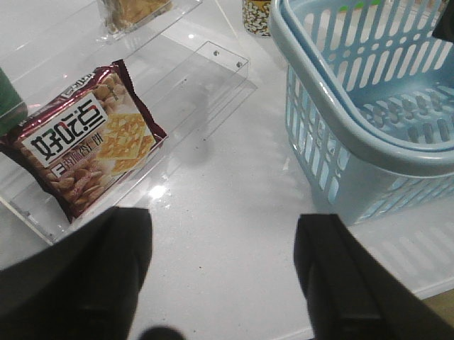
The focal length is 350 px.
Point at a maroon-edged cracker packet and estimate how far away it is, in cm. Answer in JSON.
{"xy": [96, 132], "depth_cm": 36.3}
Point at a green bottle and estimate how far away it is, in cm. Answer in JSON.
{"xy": [13, 109], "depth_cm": 33.3}
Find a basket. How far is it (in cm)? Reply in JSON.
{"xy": [349, 127], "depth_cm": 24.1}
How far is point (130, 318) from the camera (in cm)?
9.0
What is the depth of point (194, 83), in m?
0.525
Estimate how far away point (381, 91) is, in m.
0.489
